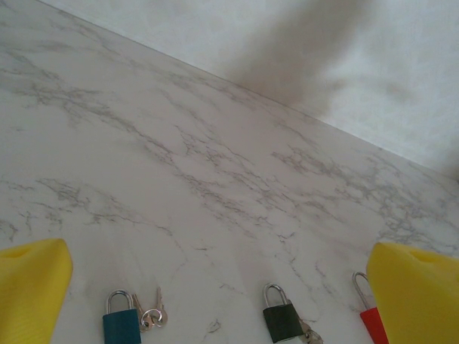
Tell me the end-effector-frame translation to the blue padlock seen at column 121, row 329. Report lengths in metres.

0.070 to the left / 0.133 down / 0.055 forward

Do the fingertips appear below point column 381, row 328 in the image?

no

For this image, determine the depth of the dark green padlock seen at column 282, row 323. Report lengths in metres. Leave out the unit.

0.263

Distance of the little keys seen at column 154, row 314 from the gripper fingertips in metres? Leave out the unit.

0.174

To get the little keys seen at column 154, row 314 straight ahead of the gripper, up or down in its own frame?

down

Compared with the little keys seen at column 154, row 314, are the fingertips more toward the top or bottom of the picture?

top

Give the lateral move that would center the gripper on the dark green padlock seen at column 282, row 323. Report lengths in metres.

0.057 to the right

